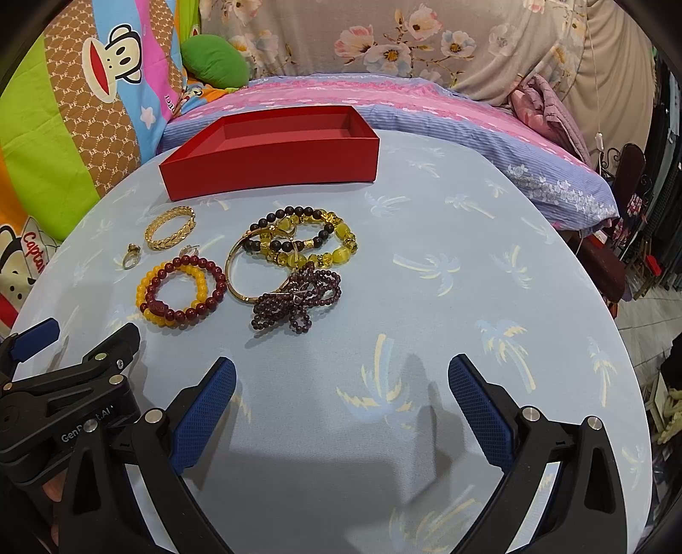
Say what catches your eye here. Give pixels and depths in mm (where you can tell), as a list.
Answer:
- dark red bead bracelet [187,289]
- gold ring [131,256]
- gold leaf cuff [169,229]: 215 mm
- empty red box [272,168]: 241 mm
- table [469,272]: 181 mm
- gold bangle [235,272]

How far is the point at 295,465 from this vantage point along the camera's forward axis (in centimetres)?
9.9

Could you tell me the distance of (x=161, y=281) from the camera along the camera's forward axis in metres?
0.170

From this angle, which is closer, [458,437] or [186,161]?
[458,437]

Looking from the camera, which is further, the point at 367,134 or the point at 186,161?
the point at 367,134

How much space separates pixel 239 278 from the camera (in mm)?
174

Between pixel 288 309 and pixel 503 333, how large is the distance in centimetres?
13.6

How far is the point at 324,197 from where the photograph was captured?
243mm

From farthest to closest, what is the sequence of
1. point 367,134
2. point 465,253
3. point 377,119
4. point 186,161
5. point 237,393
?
point 377,119 > point 367,134 > point 186,161 > point 465,253 > point 237,393

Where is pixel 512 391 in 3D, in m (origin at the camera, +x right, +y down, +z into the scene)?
(0.097, 0.060, 0.120)

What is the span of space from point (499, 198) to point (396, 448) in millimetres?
296

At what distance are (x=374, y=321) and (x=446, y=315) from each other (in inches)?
1.81

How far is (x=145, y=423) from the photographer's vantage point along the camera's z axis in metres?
0.057

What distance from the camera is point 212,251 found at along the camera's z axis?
19.2 cm

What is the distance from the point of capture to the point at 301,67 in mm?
906

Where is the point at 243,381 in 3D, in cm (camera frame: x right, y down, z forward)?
(-5.2, 5.0, 12.6)

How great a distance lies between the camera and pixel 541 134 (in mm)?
695

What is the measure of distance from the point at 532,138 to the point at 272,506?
3.145 feet
